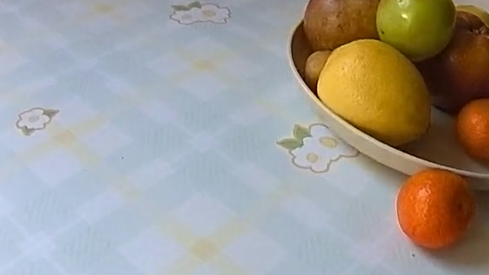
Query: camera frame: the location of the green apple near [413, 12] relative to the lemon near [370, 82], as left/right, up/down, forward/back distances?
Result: 0.026 m to the right, 0.042 m up and 0.009 m forward
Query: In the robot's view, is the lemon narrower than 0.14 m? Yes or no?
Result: yes
